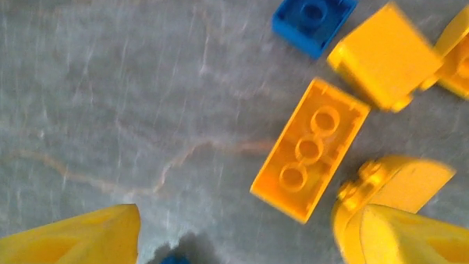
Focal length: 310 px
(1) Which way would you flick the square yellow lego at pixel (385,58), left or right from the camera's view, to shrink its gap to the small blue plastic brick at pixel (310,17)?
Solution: left
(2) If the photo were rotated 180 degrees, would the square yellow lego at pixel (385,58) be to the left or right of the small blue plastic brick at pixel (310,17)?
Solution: left
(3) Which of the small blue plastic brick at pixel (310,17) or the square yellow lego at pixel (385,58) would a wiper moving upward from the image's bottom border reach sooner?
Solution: the square yellow lego
